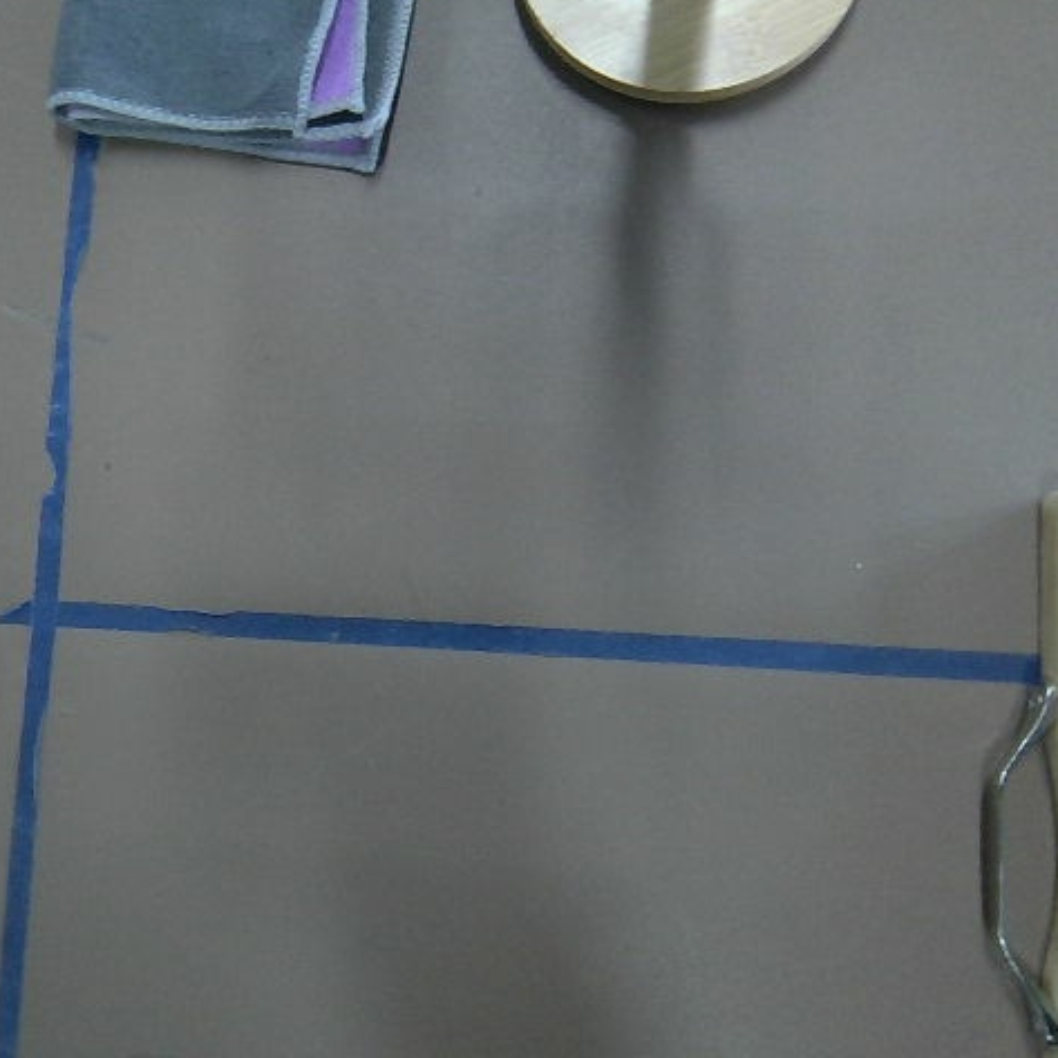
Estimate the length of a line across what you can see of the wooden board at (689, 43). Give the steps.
True size ≈ 9.5 cm
Edge pixels: (551, 43), (822, 43)
Size in the image = 822 - 551 = 271 px
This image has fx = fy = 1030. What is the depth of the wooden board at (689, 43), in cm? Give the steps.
Depth = focal length * true size / size in the image = 1030 * 9.5 / 271 = 36.1 cm
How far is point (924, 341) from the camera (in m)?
0.365
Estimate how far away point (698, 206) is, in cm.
37.8
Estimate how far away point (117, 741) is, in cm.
39.0
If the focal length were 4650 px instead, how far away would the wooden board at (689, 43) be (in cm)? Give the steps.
Depth = focal length * true size / size in the image = 4650 * 9.5 / 271 = 163.0 cm
